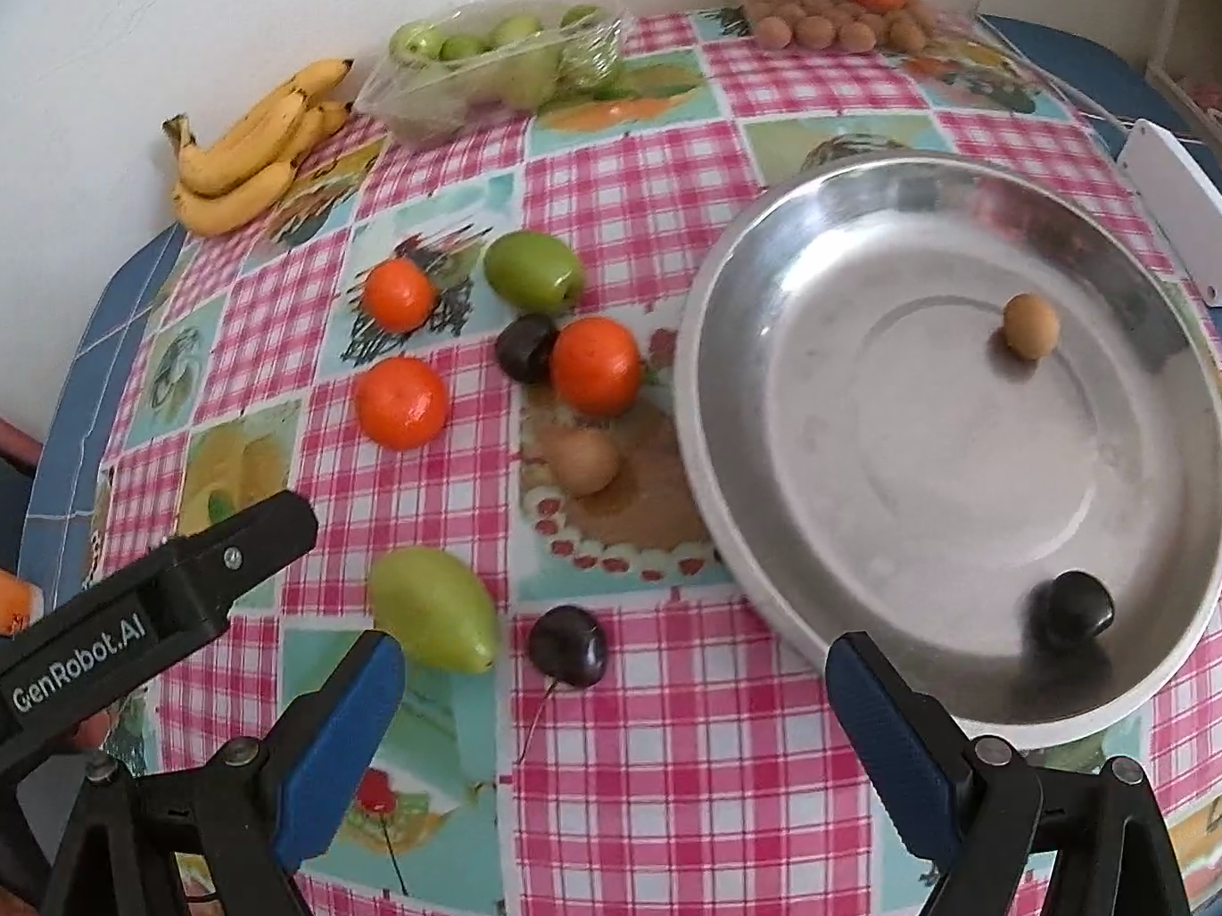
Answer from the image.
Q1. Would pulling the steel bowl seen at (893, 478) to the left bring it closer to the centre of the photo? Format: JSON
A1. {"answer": "yes"}

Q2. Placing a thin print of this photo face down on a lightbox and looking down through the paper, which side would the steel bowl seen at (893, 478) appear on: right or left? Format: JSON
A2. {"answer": "left"}

